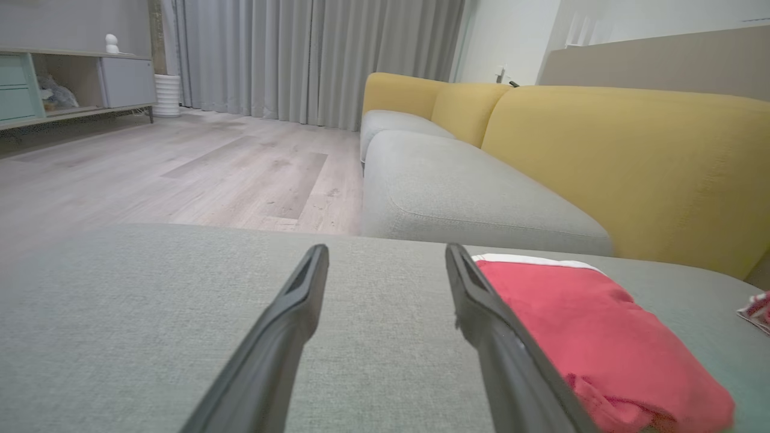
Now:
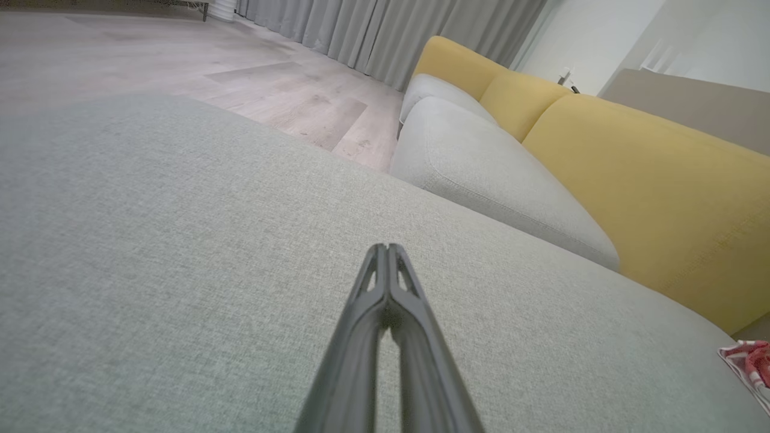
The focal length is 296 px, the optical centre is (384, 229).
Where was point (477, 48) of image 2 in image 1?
[414, 72]
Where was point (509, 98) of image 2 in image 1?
[457, 109]
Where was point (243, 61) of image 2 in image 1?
[197, 149]
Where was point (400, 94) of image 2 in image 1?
[357, 133]
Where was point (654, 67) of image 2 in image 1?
[578, 41]
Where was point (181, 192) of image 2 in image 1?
[101, 358]
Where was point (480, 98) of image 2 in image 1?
[430, 117]
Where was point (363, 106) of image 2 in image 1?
[324, 156]
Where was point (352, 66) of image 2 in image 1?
[305, 122]
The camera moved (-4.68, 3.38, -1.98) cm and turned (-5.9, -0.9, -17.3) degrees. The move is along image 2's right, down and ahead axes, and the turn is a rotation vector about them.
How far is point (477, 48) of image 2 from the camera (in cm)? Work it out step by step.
Same point in image 1: (414, 72)
Lens distortion: small
With the camera's turn undone = (414, 72) rotated by (5.9, 0.9, 17.3) degrees = (474, 49)
Shift in x = 474 - 477 = -3 px, too small to triangulate
Estimated depth ≈ 305.7 cm
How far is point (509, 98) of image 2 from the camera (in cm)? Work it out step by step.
Same point in image 1: (457, 109)
Lens distortion: small
With the camera's turn undone = (457, 109) rotated by (5.9, 0.9, 17.3) degrees = (504, 101)
Shift in x = 504 - 509 = -5 px, too small to triangulate
Estimated depth ≈ 189.2 cm
